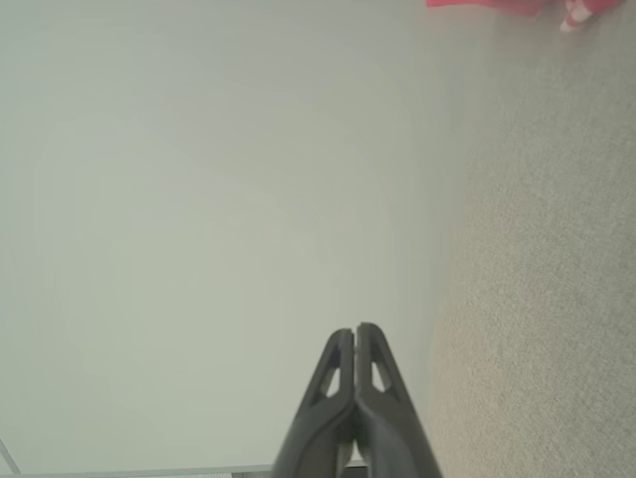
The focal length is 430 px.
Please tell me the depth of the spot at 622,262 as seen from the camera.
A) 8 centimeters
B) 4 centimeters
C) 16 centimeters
C

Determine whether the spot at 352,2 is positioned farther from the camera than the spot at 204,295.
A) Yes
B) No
B

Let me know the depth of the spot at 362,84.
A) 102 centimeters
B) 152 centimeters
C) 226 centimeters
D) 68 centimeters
D

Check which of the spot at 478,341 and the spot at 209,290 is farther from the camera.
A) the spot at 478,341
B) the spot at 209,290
B

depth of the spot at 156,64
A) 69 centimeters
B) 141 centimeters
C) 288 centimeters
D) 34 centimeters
A

